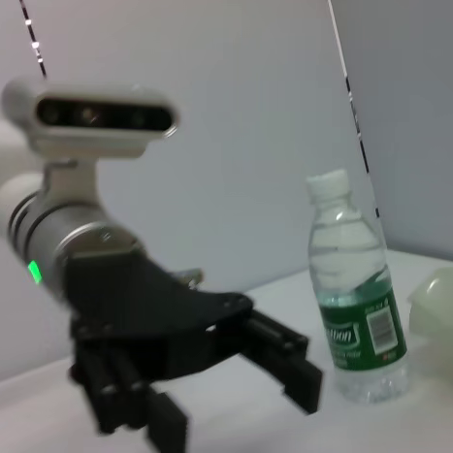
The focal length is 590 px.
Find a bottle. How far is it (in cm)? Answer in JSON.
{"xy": [350, 277], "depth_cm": 42.9}
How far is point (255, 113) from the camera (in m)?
0.823
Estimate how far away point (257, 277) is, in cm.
85.1
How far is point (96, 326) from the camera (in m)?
0.291
